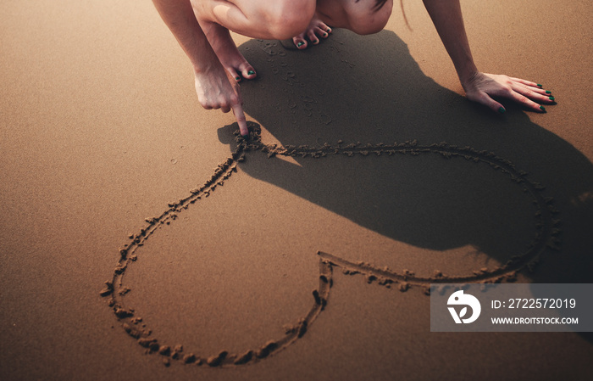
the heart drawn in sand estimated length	28.3 inches
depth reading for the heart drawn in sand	26.7 inches
